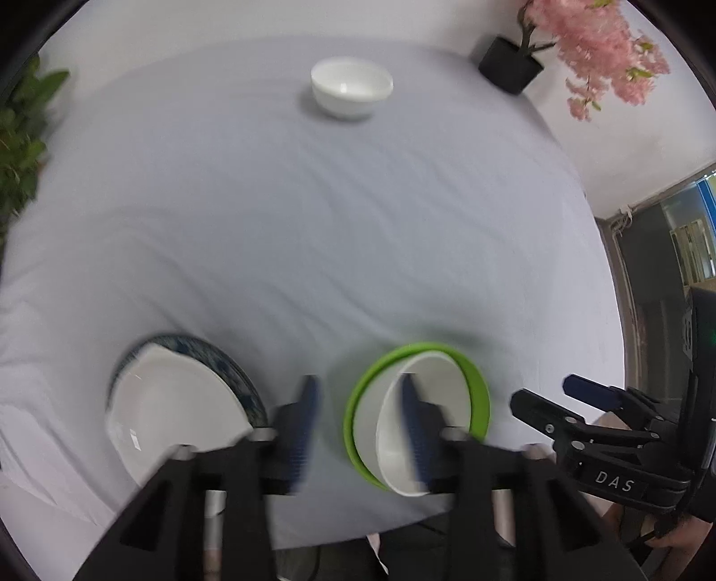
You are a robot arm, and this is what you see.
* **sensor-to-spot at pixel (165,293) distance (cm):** 20.1
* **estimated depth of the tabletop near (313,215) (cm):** 24.0
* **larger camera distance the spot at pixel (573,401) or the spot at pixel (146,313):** spot at pixel (573,401)
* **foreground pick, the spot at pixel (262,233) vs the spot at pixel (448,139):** spot at pixel (262,233)
